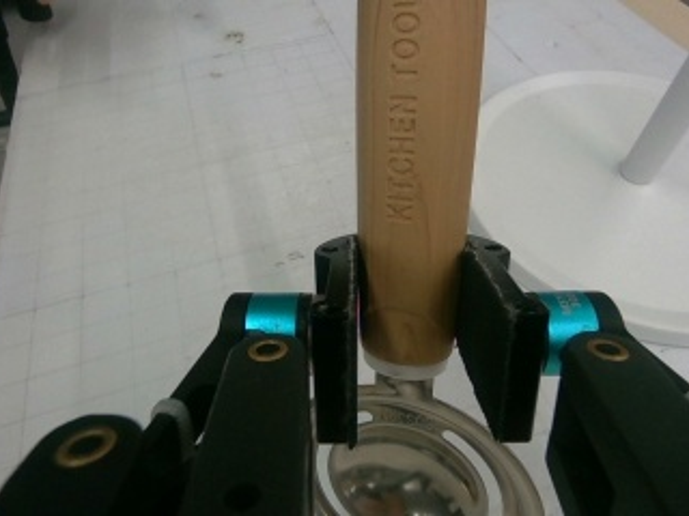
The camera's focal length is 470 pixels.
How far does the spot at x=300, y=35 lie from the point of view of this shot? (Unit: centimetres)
39.1 centimetres or so.

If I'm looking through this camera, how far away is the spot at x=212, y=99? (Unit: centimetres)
Approximately 34.2 centimetres.

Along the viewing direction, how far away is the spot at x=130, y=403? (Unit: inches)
About 8.3 inches.

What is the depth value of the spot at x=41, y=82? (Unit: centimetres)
It's about 36.5 centimetres away.

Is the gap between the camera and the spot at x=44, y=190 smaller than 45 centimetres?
Yes.

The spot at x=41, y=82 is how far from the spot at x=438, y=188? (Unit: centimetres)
Around 39.3 centimetres, point to point.

